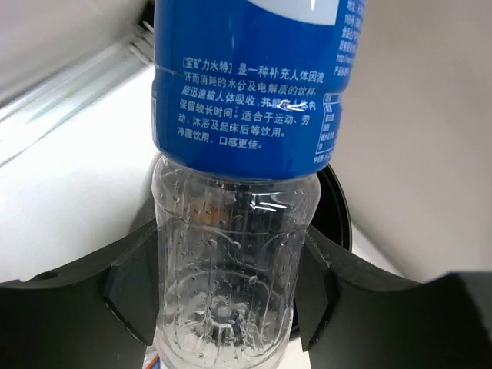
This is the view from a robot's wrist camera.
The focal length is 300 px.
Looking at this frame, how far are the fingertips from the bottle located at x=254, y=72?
Roughly 3.5 in.
